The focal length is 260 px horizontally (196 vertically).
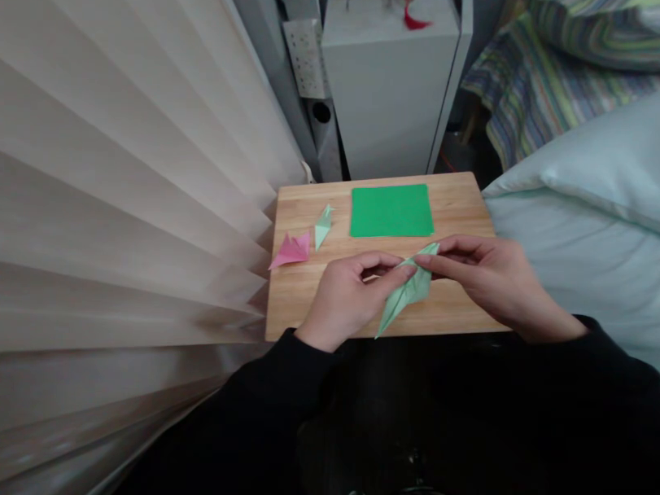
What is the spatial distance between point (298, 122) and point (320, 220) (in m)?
0.476

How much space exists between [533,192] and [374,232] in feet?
0.942

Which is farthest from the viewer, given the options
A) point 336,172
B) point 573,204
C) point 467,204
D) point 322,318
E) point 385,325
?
point 336,172

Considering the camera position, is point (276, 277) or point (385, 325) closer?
point (385, 325)

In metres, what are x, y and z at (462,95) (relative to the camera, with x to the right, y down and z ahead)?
(0.529, -0.795, 1.034)

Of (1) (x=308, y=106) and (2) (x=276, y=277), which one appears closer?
(2) (x=276, y=277)

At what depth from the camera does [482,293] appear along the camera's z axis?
0.189 m

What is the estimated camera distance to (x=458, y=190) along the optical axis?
0.493 m

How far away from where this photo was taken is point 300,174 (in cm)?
71.5

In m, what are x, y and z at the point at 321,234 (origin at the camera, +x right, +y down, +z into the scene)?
(-0.014, -0.032, 0.490)

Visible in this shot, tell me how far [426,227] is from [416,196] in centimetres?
8.9

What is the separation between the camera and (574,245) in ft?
1.126

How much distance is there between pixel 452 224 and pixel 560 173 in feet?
0.574

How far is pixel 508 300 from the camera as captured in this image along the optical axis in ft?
0.579

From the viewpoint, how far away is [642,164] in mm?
277

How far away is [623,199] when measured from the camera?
0.283 meters

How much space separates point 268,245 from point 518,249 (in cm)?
43.2

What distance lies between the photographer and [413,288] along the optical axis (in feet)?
0.799

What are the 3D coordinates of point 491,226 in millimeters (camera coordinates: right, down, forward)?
(288, -52, 435)

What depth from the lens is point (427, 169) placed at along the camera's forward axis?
0.774 m

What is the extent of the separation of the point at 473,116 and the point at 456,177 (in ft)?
2.529

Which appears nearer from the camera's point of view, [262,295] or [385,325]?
[385,325]

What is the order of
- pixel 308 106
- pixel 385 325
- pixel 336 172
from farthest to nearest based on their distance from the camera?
pixel 336 172
pixel 308 106
pixel 385 325
